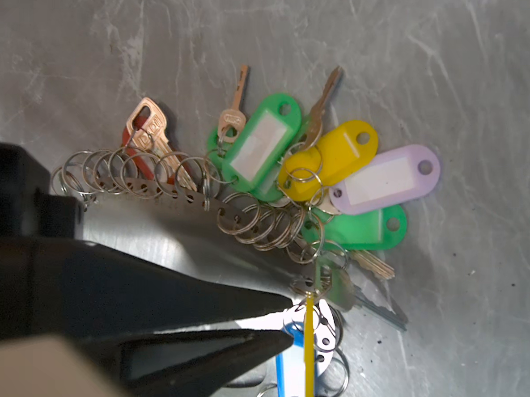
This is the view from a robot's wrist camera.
If this photo were turned upside down, would the yellow-tagged key at pixel column 344, row 151 show up to the right or left of the green tag at pixel column 255, row 153?
left
If the camera image were flipped horizontally, on which side of the green tag at pixel column 255, row 153 would the yellow-tagged key at pixel column 344, row 151 appear, left or right?
left
